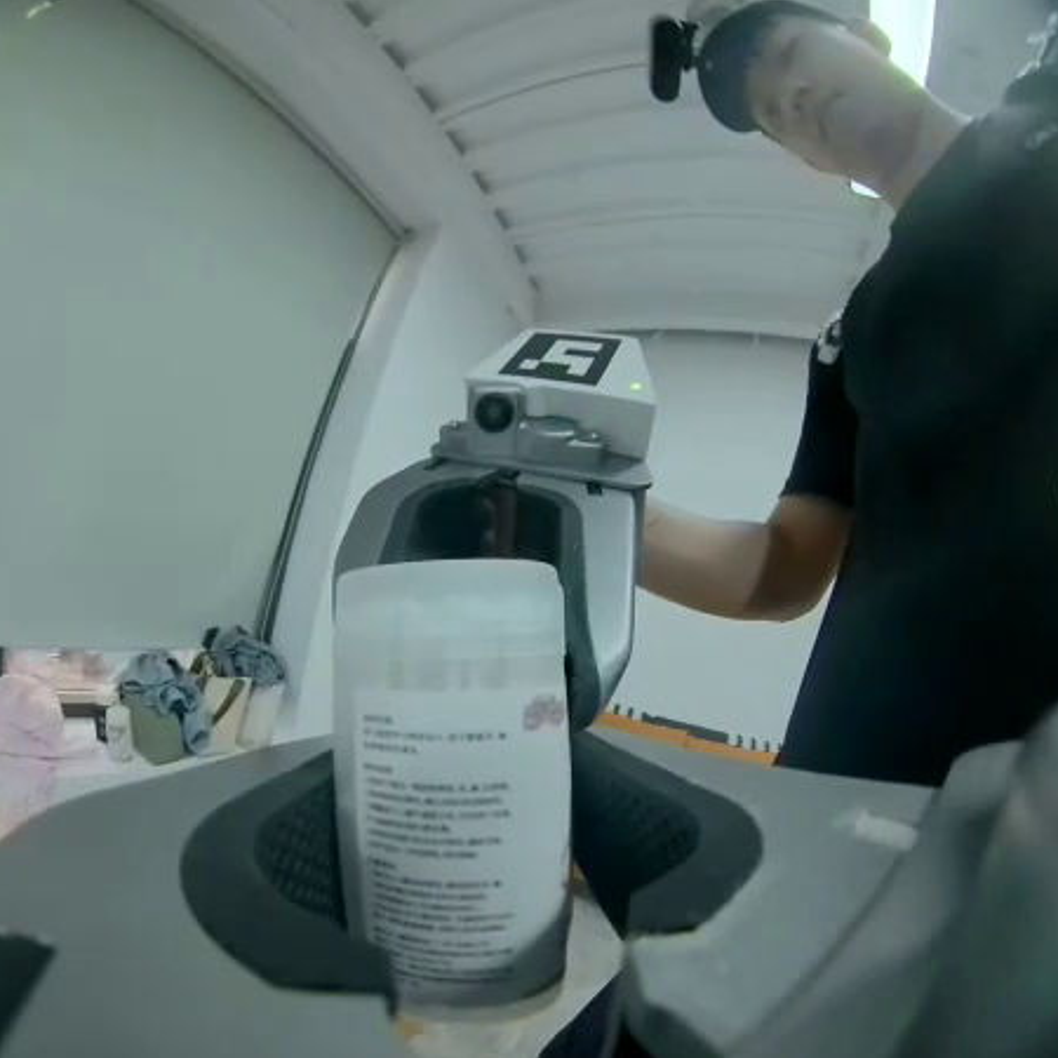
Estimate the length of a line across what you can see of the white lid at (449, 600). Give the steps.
Actual size ≈ 2.1 cm
Opposite edges: (449, 560), (449, 657)
Size in pixels = 657 - 560 = 97 px
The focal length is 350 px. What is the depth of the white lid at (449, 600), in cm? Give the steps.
Distance = focal length * actual size / size in pixels = 350 * 2.1 / 97 = 7.6 cm
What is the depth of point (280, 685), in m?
1.051
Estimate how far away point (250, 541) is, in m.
1.195
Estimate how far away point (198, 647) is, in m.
1.055
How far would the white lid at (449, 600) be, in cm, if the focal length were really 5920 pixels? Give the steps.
Distance = focal length * actual size / size in pixels = 5920 * 2.1 / 97 = 128.2 cm
